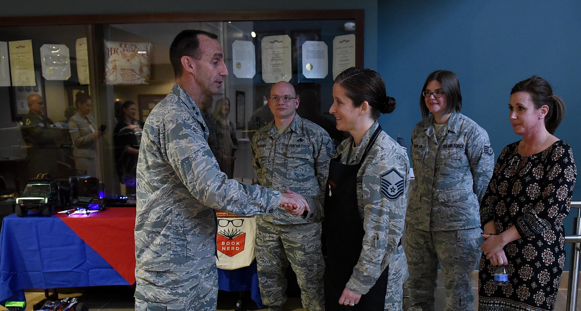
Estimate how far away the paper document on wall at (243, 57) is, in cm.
354.7
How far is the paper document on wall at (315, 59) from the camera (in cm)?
351.4
